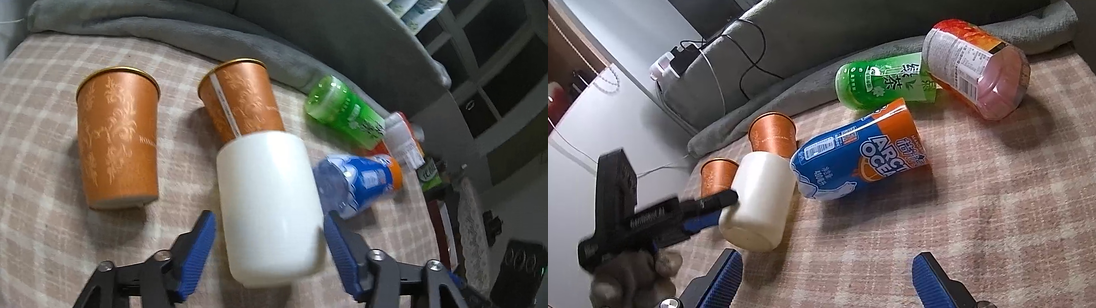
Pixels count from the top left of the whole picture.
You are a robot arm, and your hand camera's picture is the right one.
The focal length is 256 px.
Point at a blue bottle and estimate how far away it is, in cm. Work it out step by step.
Pixel: (861, 165)
Edges: (844, 125), (867, 183)
Size in pixels = √((867 - 844)² + (183 - 125)²) = 62 px
True size ≈ 5.5 cm
Distance = focal length × true size / size in pixels = 256 × 5.5 / 62 = 22.7 cm
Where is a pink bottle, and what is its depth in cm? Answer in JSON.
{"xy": [975, 67], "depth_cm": 16.9}
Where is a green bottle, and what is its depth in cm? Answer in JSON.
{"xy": [882, 84], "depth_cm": 26.7}
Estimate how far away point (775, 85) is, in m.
0.45
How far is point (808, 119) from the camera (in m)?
0.41
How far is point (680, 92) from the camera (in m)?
0.52
